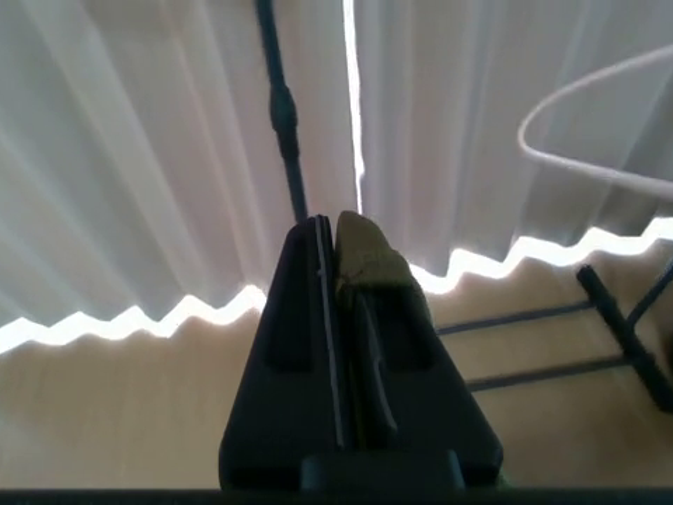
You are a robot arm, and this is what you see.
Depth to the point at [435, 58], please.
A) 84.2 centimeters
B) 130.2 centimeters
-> A)
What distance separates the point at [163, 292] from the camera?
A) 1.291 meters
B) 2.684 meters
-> A)
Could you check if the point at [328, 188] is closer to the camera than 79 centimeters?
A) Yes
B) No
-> B)
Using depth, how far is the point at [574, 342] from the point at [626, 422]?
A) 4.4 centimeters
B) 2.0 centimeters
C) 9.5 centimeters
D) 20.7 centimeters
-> D)
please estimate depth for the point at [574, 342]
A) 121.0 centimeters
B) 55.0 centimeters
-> A)
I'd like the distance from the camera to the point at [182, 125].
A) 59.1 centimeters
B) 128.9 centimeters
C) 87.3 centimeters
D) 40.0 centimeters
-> C)
